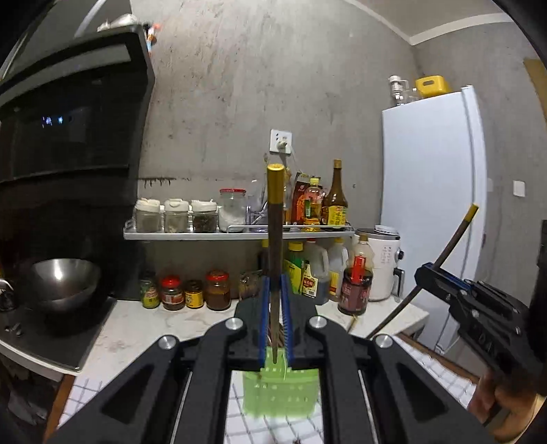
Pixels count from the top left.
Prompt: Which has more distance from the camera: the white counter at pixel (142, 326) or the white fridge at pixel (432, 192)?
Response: The white fridge

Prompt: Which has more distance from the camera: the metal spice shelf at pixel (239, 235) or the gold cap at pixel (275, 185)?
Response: The metal spice shelf

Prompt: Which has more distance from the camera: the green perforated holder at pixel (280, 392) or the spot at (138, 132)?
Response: The spot at (138, 132)

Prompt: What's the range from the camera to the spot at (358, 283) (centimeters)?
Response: 67.4cm

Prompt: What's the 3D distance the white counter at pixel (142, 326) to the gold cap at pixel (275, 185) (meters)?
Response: 0.683m

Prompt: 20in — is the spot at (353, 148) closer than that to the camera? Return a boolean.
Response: False

